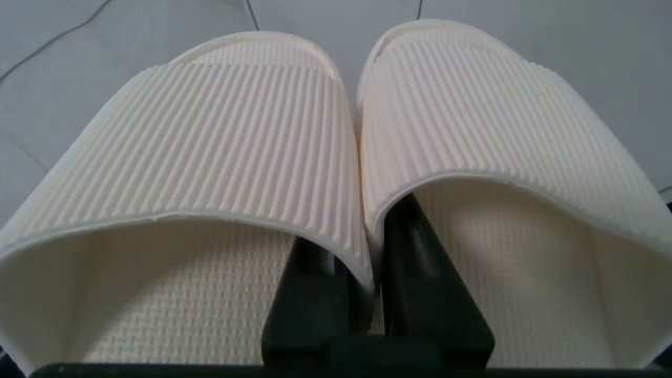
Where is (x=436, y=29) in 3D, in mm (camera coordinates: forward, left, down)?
(171, -52, -80)

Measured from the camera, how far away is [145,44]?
0.967 m

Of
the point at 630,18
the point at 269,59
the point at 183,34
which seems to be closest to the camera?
the point at 269,59

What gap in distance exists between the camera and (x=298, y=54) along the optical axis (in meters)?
0.163

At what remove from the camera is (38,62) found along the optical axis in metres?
0.991

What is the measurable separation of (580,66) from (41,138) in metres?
1.143

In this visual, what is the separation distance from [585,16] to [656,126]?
114 mm

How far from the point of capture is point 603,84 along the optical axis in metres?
0.283

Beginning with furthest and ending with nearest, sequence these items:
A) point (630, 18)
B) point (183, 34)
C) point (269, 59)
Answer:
point (183, 34) > point (630, 18) > point (269, 59)

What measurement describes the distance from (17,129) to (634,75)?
126.3 centimetres

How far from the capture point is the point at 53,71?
969 millimetres

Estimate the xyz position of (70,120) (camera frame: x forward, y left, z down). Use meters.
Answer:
(0.892, 0.688, -0.178)

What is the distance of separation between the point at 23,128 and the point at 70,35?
1.047 feet

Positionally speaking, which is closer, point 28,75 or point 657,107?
point 657,107

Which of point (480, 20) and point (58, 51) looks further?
point (58, 51)

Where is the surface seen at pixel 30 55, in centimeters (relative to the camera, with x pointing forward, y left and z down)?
(100.8, 89.5, -39.4)

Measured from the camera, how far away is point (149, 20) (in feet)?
3.276

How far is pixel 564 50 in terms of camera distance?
282 mm

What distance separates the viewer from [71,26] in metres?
1.028

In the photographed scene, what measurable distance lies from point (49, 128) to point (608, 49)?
1.151 metres

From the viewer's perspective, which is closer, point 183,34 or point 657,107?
point 657,107

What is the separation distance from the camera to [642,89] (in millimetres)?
267

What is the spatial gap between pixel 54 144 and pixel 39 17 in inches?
19.63
